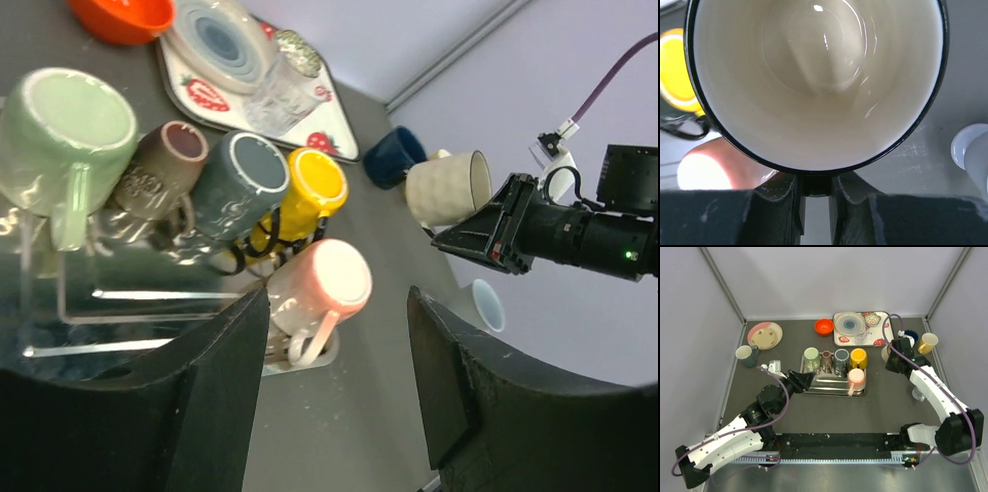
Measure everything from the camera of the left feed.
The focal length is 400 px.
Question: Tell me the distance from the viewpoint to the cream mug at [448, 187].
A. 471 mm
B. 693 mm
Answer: A

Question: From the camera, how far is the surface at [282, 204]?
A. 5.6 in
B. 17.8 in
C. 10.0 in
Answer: B

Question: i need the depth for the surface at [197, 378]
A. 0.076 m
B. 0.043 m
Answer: A

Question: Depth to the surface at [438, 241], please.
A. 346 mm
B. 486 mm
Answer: B

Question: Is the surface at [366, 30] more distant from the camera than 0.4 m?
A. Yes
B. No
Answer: A

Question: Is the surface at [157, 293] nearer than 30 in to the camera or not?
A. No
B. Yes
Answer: B

